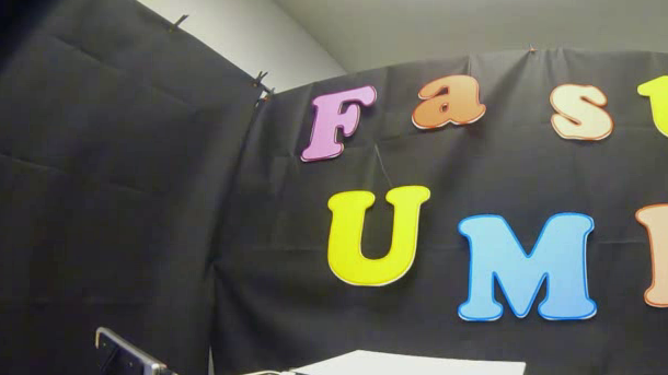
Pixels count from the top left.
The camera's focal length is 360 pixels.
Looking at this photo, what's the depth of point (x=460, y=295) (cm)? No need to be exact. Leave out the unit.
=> 79
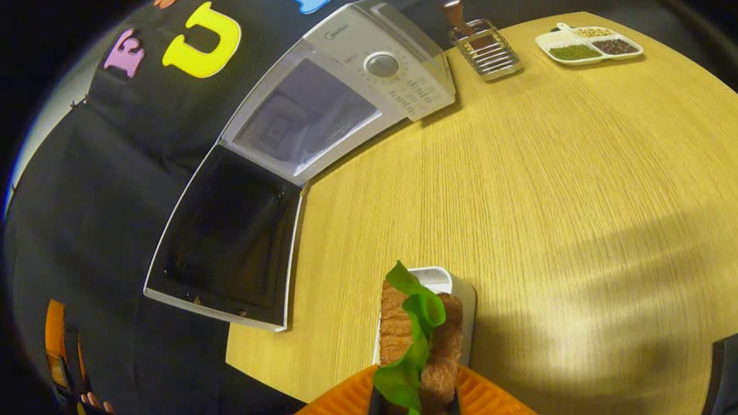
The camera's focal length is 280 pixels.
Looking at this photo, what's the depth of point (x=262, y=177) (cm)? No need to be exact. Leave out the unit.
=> 53
